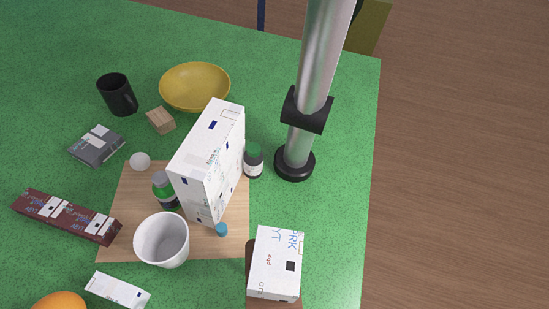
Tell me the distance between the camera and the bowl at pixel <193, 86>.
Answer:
0.809m
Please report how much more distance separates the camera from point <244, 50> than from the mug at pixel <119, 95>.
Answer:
0.255m
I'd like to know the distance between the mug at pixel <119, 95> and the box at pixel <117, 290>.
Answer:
0.444m
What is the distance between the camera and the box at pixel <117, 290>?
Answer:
0.443m
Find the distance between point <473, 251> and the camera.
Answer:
1.497m
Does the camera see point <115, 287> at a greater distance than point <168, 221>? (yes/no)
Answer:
no
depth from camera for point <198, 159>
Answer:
0.437m
